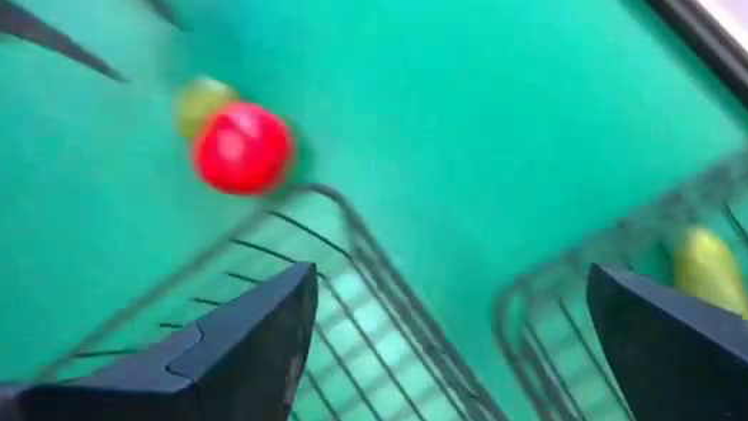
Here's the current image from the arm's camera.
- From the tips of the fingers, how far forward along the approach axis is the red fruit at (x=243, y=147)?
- Looks like 22.1 cm.
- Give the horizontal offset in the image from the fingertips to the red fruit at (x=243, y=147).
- Something like 13.4 cm to the left.
